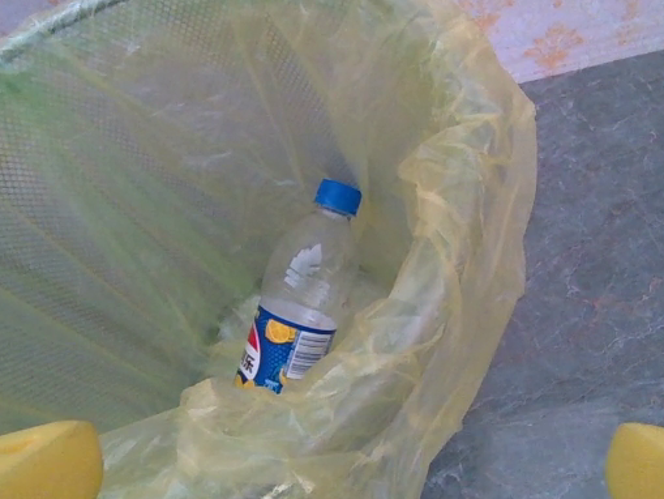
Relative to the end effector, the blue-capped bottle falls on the left.
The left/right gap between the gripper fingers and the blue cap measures 1 cm to the left.
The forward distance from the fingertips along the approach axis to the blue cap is 25 cm.
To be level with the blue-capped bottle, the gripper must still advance 23 cm.
